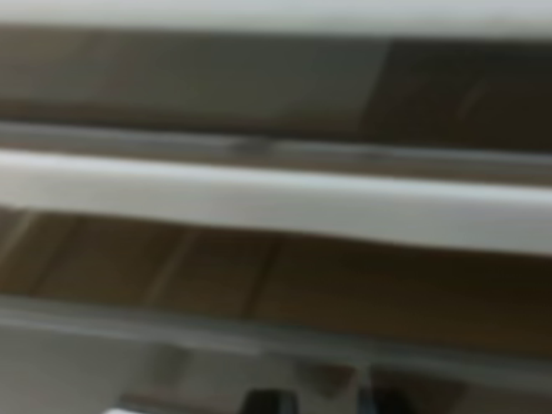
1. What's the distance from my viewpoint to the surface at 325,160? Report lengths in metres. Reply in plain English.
The surface at 325,160 sits 0.12 m from the camera.
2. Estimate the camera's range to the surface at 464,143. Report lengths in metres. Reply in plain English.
The surface at 464,143 appears at a camera distance of 0.12 m.
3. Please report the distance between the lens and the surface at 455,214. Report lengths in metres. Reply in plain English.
The distance between the camera and the surface at 455,214 comes out to 0.12 m.
